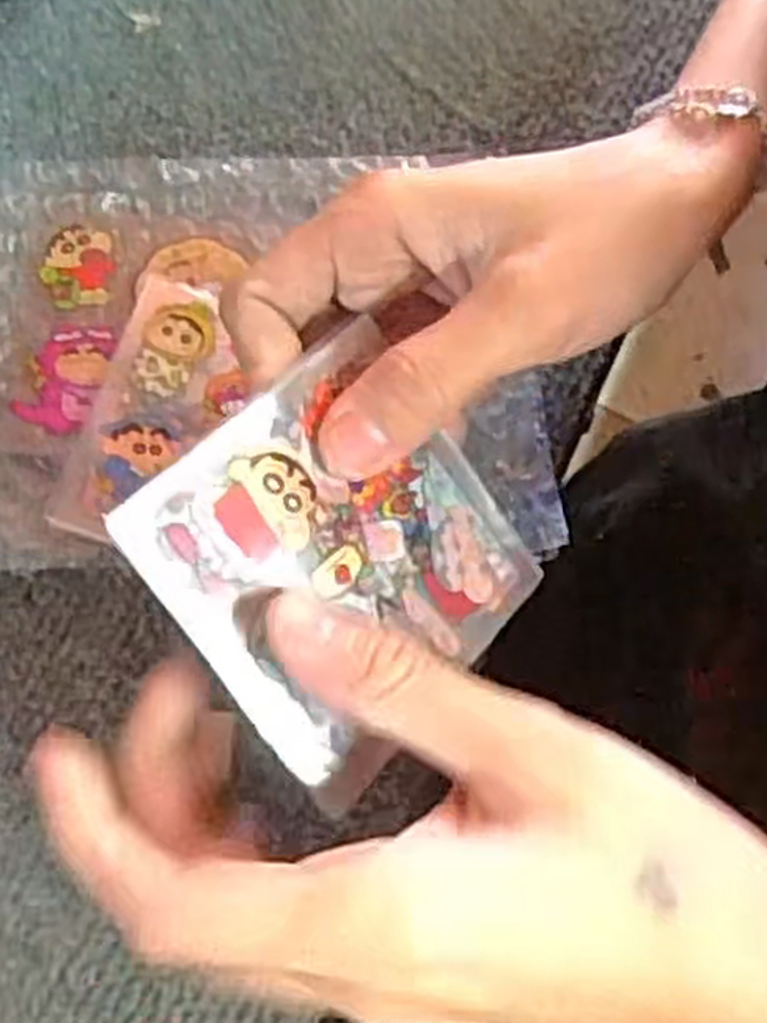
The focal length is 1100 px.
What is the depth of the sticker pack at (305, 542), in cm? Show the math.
Edge pixels: (126, 499), (366, 790)
Real size: about 8.1 cm
Size in the image = sqrt((366 - 126)^2 + (790 - 499)^2) = 377 px
Distance = focal length * real size / size in the image = 1100 * 8.1 / 377 = 23.6 cm
